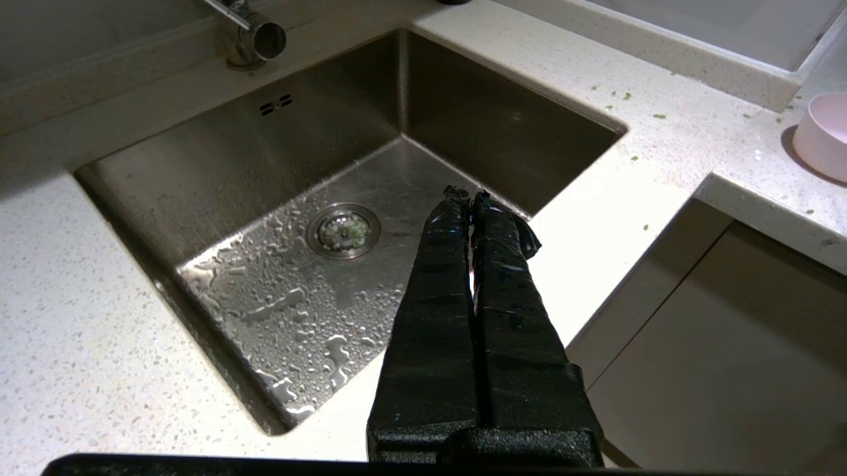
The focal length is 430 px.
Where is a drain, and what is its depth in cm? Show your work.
Pixel: (345, 229)
Opposite edges: (308, 231), (380, 231)
Size in pixels = 380 − 308 = 72 px
Physical size ≈ 11.4 cm
Distance from the camera = focal length × physical size ÷ size in pixels = 430 × 11.4 ÷ 72 = 68.1 cm
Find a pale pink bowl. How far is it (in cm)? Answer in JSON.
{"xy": [822, 129], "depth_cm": 44.6}
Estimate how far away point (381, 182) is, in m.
0.74
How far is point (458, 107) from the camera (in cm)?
69.4
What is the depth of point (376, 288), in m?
0.62
